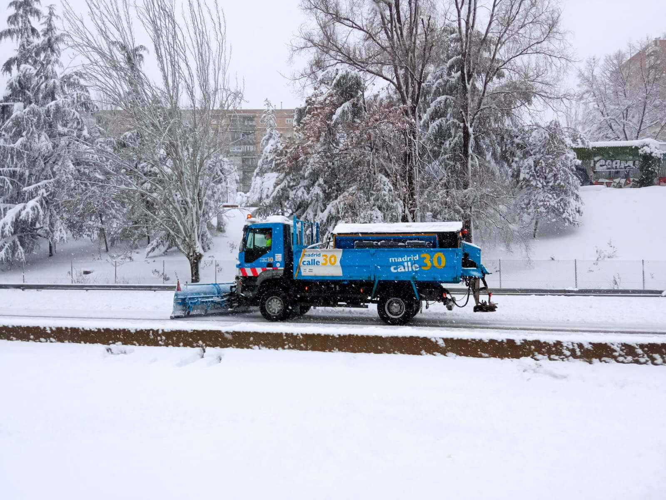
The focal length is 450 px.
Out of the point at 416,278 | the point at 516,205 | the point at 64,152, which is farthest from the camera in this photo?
the point at 516,205

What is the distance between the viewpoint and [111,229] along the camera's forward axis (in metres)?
24.6

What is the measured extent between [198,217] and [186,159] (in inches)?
96.8

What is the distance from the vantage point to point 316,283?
12.5m

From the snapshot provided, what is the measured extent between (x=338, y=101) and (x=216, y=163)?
22.6 ft

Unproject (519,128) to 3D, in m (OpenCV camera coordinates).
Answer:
(10.92, -7.10, 26.36)

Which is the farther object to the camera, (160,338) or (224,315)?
(224,315)

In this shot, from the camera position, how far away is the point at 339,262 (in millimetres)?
12055

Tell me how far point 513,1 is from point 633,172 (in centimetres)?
2138

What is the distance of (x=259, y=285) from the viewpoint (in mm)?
12695

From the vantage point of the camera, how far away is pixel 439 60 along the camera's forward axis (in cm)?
2598

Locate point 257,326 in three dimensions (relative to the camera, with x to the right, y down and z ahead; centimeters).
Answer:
(-146, 147, 868)

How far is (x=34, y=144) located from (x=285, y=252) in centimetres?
2480

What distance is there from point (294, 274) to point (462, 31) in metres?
17.5

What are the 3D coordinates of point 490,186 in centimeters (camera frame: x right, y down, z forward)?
(740, -297, 2122)

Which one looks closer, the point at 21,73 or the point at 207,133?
the point at 207,133

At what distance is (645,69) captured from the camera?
46.0m

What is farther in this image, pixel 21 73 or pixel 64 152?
pixel 21 73

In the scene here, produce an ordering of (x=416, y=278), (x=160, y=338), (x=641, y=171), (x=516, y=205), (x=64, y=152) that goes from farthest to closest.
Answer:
(x=641, y=171), (x=516, y=205), (x=64, y=152), (x=416, y=278), (x=160, y=338)

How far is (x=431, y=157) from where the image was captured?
878 inches

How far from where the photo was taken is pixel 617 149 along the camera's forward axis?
113 feet

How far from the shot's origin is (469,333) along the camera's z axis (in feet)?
25.5

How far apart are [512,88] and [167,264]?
2148 centimetres
